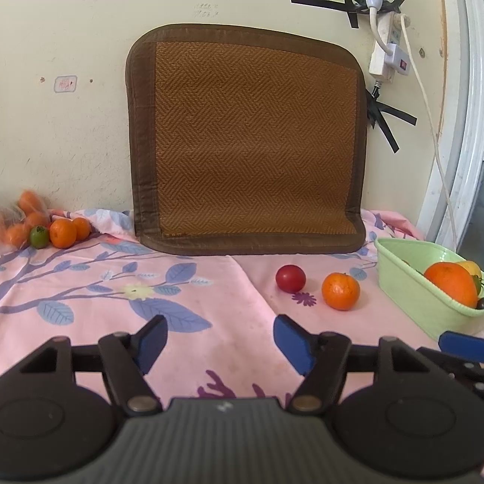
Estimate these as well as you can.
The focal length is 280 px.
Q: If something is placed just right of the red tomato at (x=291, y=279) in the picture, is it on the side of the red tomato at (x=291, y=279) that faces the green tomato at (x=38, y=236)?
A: No
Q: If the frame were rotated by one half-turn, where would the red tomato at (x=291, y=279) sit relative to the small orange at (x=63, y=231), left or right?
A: Left
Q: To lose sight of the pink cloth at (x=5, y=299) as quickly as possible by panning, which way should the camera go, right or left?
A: Right
